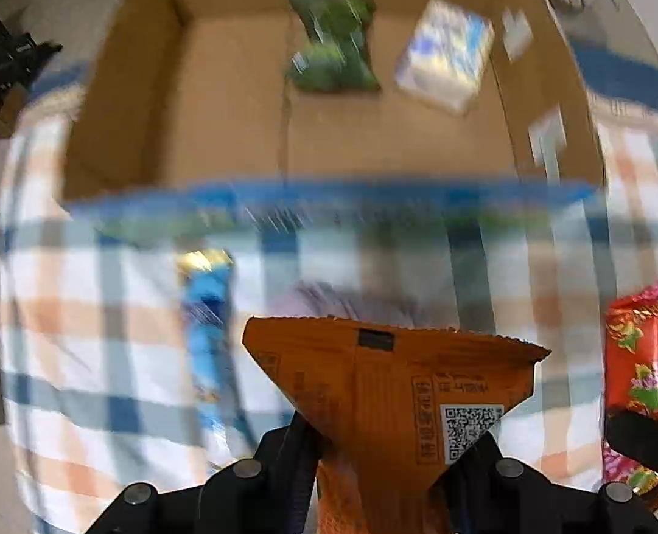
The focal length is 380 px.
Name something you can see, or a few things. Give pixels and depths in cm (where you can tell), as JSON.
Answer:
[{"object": "blue packet", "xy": [205, 337], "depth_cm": 26.4}, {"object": "blurred purple plush", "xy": [348, 300], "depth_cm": 27.1}, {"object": "green packet", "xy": [333, 45], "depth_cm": 28.6}, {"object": "orange snack packet", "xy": [391, 404], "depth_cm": 8.4}, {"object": "white-blue tissue pack", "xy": [445, 57], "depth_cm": 26.8}, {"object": "open cardboard box", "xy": [129, 87]}]

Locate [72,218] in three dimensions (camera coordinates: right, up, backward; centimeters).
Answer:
(-23.1, 4.8, -27.5)

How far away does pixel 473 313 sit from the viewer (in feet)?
0.890

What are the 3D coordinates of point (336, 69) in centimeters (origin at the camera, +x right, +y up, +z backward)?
(0.2, 16.8, -28.5)

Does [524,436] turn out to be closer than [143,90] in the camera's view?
Yes

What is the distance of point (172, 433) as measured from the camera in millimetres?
244

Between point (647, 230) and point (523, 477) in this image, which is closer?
point (523, 477)

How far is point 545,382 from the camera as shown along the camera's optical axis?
0.262 meters

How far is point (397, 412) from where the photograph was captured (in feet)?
0.272

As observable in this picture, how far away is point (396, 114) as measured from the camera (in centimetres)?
29.9

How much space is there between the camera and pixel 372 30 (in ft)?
1.038

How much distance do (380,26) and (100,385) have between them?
41.1 centimetres

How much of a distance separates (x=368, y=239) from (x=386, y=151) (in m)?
0.076

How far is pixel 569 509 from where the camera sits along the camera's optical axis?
0.182 ft

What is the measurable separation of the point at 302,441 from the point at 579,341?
0.948 ft

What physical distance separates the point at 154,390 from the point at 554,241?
0.352m

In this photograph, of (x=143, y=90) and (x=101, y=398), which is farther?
(x=143, y=90)

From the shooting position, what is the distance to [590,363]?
0.265 meters
